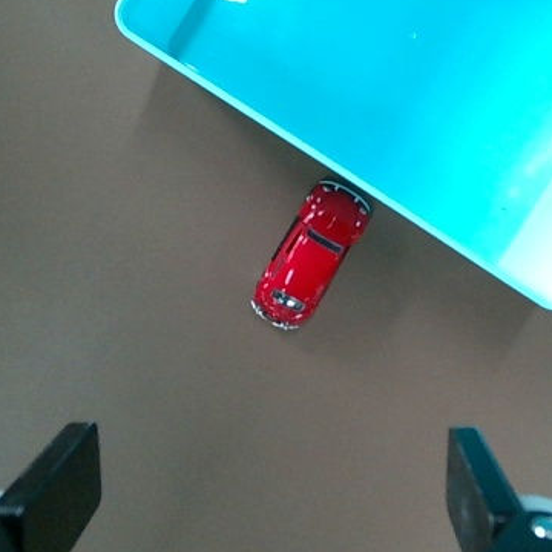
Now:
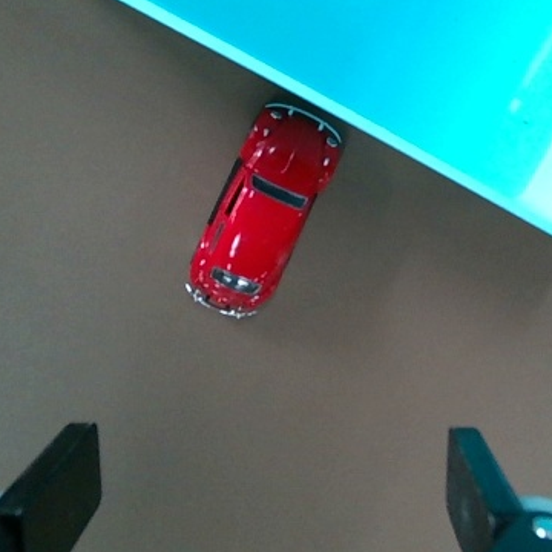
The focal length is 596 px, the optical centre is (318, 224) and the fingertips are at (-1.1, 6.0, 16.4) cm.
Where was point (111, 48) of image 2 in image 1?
[220, 136]
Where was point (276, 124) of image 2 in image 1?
[326, 195]
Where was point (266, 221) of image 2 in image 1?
[313, 261]
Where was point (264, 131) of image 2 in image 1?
[317, 199]
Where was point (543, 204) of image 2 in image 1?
[512, 268]
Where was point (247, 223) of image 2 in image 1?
[300, 260]
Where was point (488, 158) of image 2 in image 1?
[474, 232]
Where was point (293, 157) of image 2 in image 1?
[335, 218]
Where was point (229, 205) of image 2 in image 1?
[288, 247]
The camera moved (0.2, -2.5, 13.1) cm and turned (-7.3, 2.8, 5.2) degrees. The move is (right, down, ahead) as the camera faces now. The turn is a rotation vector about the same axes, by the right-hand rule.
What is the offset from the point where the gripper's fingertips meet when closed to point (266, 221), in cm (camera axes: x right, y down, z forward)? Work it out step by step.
Match in image 1: (313, 261)
Lens distortion: small
Without the rotation = (313, 261) rotated by (7.3, -2.8, -5.2) degrees = (284, 187)
Disparity in y = 187 - 221 = -34 px
Pixels from centre = 187 - 224 = -37 px
Depth = (focal length * move down - pixels from centre * move ahead) / disparity = (596 * (-2.5) - (-37) * 13.1) / (-34) = (-1490 - (-484.7)) / (-34) = -1005.3 / (-34) = 29.6 cm
Right of the camera = (x - centre x) * depth / focal length = (266 - 318) * 29.6 / 596 = -2.6 cm
Down from the camera = (y - centre y) * depth / focal length = (221 - 224) * 29.6 / 596 = -0.1 cm
Offset = (right, down, depth) - fingertips = (-2.6, -0.1, 29.6) - (-1.1, 6.0, 16.4) = (-1.5, -6.1, 13.2) cm
Is that point where the fingertips would close? no
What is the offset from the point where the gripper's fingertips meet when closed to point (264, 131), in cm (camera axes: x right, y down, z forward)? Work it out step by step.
Match in image 1: (317, 199)
Lens distortion: small, but there's too little parallax to triangulate reliably
Estimated depth ~ 30.0 cm
Right of the camera = (x - centre x) * depth / focal length = (264 - 318) * 30.0 / 596 = -2.7 cm
Down from the camera = (y - centre y) * depth / focal length = (131 - 224) * 30.0 / 596 = -4.7 cm
Offset = (right, down, depth) - fingertips = (-2.7, -4.7, 30.0) - (-1.1, 6.0, 16.4) = (-1.6, -10.7, 13.6) cm
Is that point where the fingertips would close? no
